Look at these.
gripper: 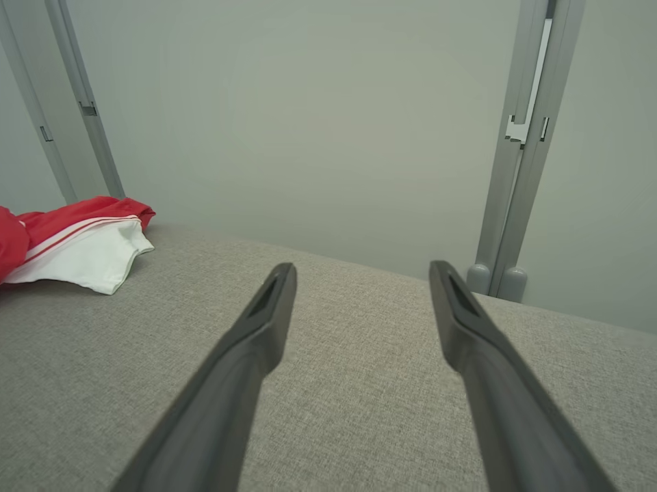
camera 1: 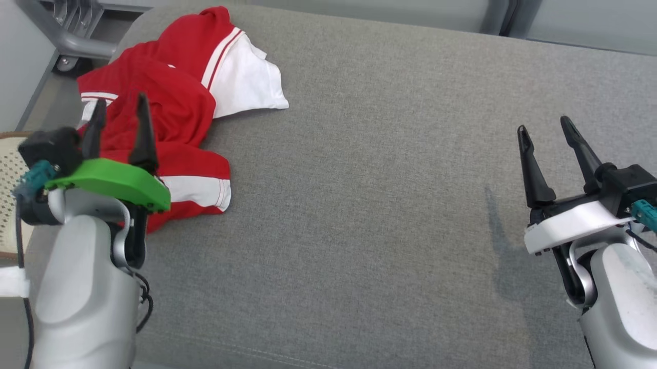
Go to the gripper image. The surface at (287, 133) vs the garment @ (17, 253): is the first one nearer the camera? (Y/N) N
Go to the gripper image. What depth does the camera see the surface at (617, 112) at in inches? 15.6
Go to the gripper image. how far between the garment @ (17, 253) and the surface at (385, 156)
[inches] 18.7
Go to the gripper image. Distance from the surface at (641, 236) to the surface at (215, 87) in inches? 29.1
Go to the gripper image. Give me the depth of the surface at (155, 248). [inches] 15.9
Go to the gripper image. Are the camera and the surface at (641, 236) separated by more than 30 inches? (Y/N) N
